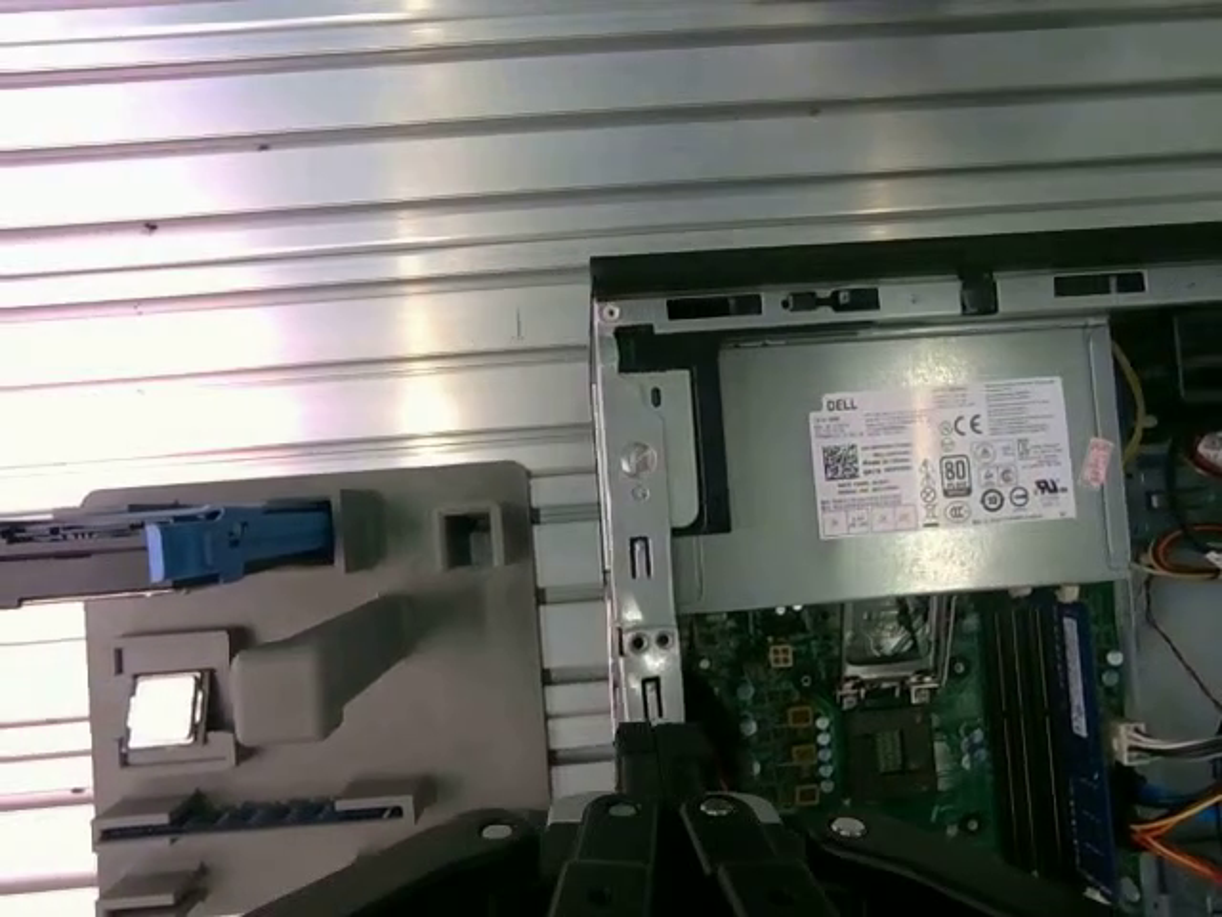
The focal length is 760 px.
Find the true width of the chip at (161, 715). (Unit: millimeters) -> 36 millimeters or so.
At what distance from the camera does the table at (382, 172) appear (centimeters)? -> Approximately 38.4 centimeters.
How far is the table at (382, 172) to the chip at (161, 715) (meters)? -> Approximately 0.285 meters.
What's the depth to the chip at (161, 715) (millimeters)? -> I'd say 352 millimeters.
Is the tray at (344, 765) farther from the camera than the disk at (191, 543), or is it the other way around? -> My answer is the tray.
